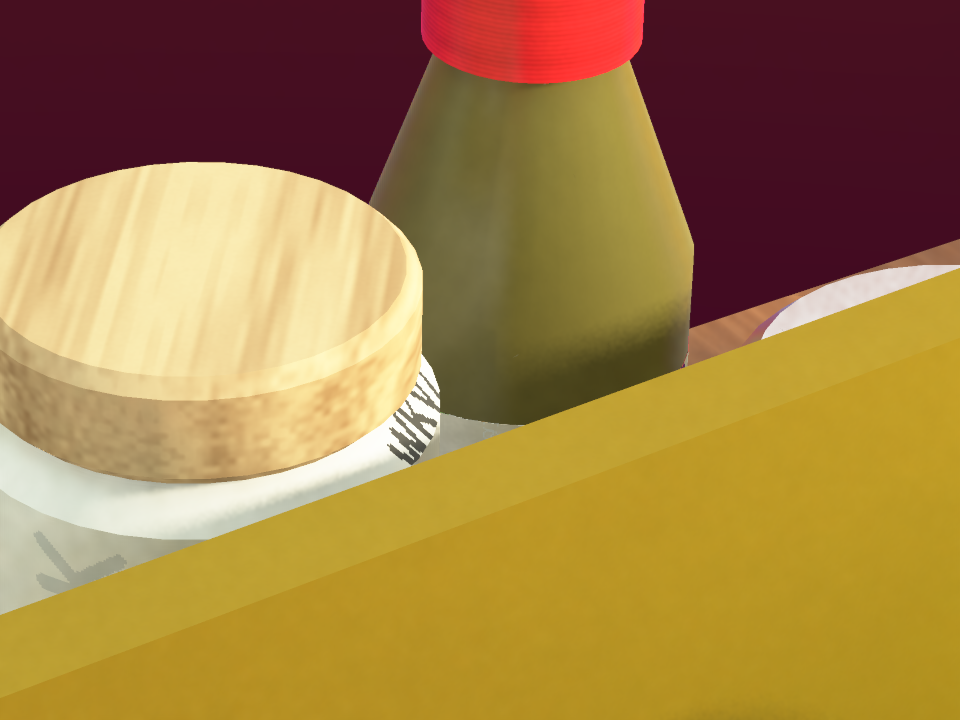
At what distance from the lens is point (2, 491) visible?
0.403 m

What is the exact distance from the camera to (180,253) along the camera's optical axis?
0.412 m

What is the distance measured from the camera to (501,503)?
0.387m

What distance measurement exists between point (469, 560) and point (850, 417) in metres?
0.057

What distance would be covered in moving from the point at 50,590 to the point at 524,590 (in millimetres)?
58

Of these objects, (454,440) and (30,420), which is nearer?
(30,420)

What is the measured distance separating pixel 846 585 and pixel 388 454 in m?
0.065

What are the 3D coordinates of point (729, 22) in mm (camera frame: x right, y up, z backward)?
(196, 266, -2626)

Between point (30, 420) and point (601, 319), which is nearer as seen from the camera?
point (30, 420)

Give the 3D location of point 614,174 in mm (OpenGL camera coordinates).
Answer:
(18, 25, -448)

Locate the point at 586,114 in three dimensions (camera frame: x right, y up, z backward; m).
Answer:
(0.014, 0.033, -0.444)

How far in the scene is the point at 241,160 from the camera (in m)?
2.417

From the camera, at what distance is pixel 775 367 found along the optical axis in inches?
16.29

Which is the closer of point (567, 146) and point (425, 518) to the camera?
point (425, 518)

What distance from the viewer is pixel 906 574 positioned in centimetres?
43.7

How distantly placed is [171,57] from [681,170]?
41.6cm

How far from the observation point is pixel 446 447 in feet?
1.514

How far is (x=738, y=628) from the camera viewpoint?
1.383 feet

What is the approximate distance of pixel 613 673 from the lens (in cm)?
41.1

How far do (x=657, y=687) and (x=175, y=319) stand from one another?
0.252 feet
